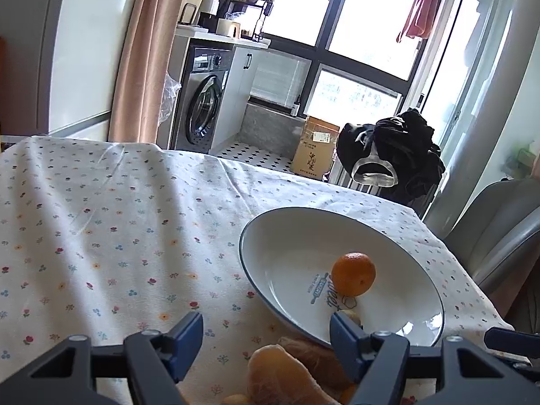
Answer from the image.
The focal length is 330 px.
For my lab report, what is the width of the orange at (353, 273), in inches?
1.7 in
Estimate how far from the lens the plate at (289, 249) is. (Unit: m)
0.339 m
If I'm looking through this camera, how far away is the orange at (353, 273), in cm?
30.2 cm
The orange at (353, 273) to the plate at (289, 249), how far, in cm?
7.3 cm
